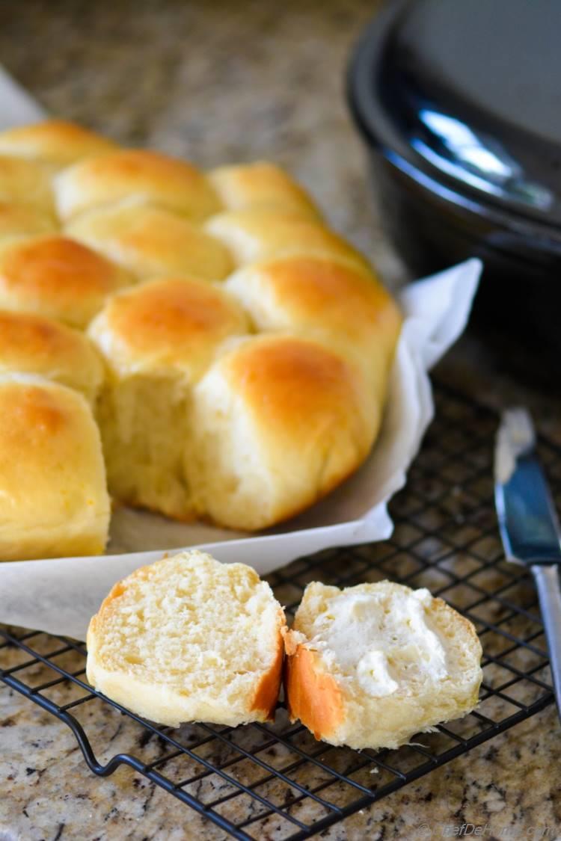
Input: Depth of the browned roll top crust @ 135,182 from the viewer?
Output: 59.8 centimetres
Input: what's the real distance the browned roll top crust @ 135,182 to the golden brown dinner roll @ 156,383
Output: 10.9 centimetres
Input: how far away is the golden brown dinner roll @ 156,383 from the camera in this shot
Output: 52.4 centimetres
